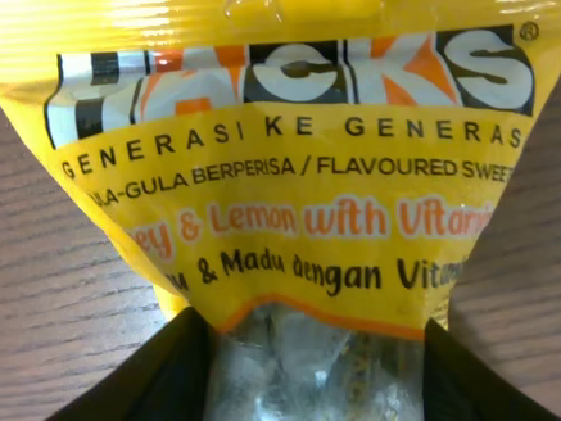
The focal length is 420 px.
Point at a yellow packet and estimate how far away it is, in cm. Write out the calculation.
Position in the image: (274, 111)
Edges: (31, 148), (521, 148)
Span in the image = 521 − 31 = 490 px
Physical span ≈ 9.9 cm
Distance = focal length × physical span / span in the image = 420 × 9.9 / 490 = 8.5 cm
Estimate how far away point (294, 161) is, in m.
0.079
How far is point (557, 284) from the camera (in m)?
0.113
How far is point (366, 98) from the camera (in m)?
0.080
